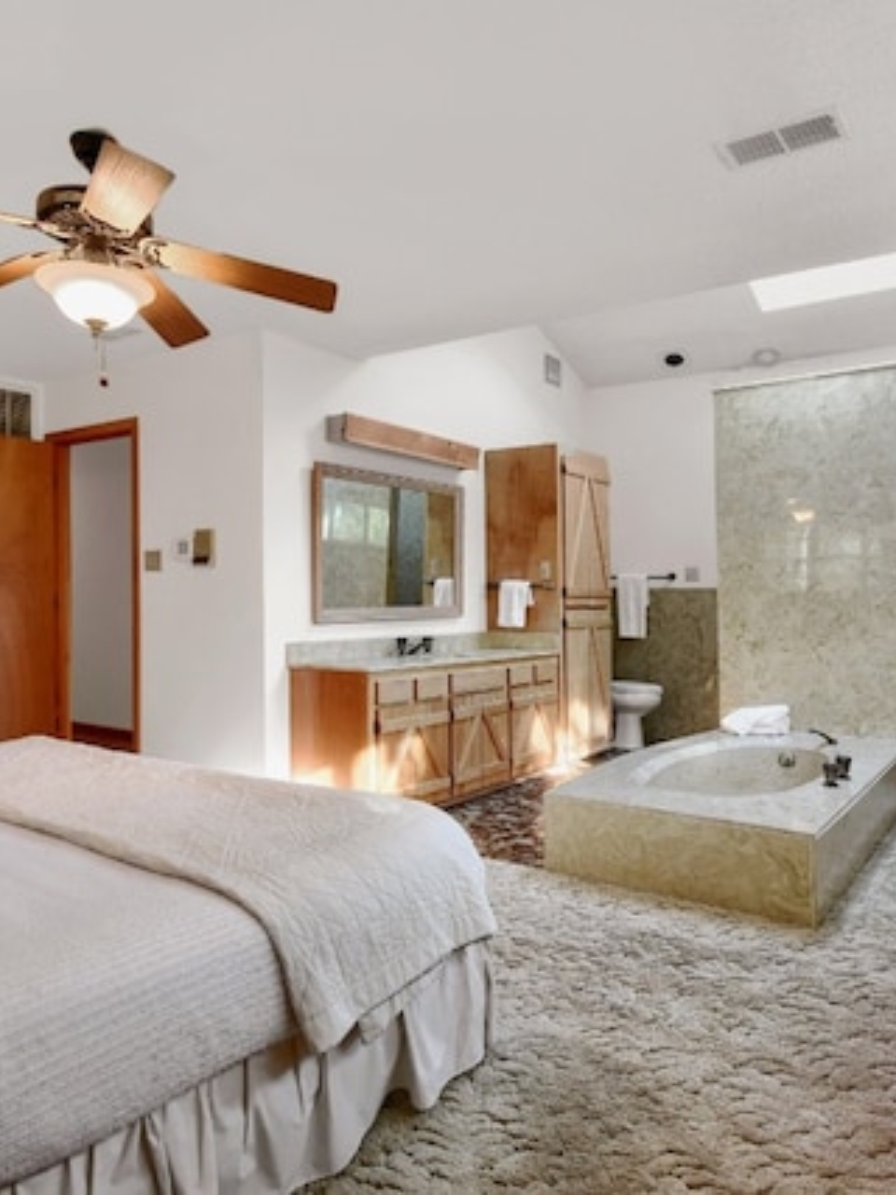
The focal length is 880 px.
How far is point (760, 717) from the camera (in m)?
4.938
